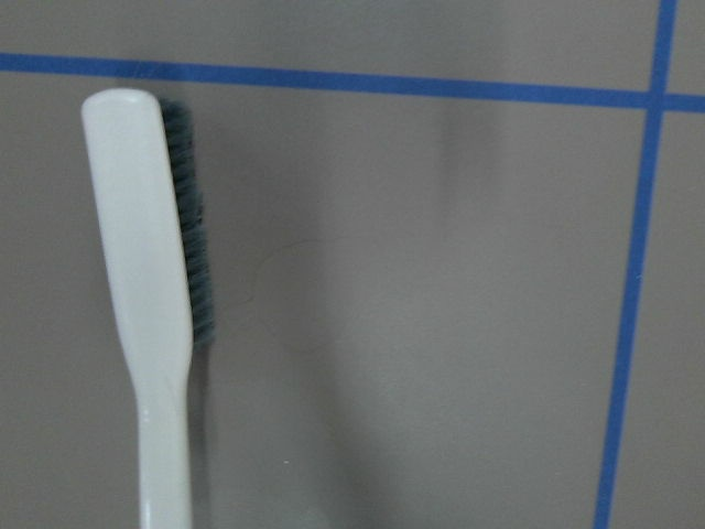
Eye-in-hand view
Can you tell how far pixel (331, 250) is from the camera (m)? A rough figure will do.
0.31
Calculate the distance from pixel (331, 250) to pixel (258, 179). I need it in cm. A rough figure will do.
6
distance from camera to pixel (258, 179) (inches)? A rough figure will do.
12
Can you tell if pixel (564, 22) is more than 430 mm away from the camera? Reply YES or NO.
NO
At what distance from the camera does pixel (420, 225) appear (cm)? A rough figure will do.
30
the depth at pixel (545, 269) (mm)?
307
